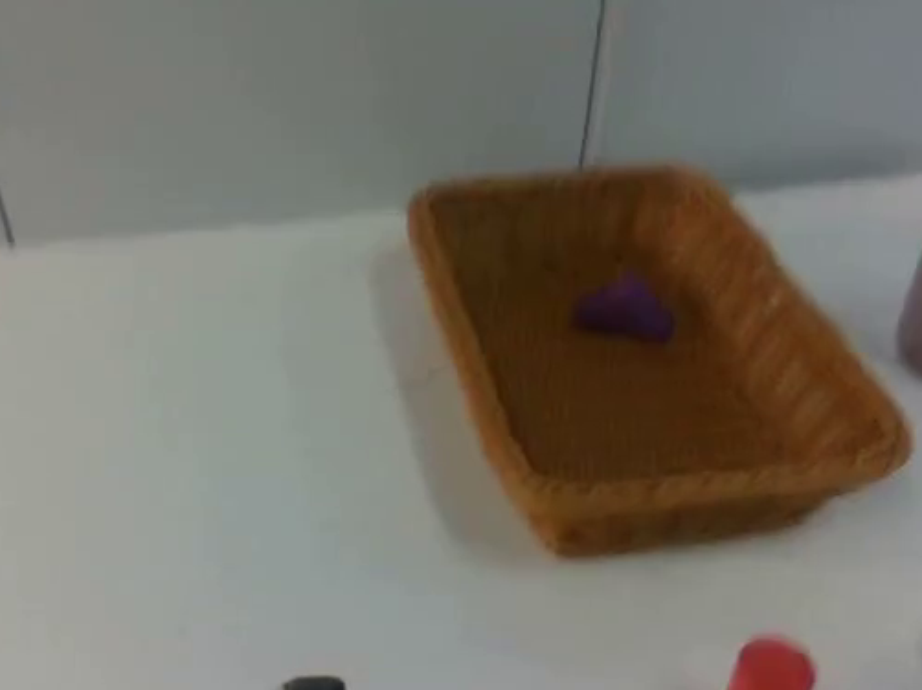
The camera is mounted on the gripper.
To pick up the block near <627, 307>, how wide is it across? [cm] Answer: The true width of the block near <627, 307> is 3.8 centimeters.
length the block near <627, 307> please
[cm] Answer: The object referred to as the block near <627, 307> is roughly 5.4 centimeters long.
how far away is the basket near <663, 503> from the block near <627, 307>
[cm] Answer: distance from the block near <627, 307> to the basket near <663, 503> is roughly 20.4 centimeters
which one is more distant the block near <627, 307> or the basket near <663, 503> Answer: Measured from the camera, the farther of the block near <627, 307> and the basket near <663, 503> is the block.
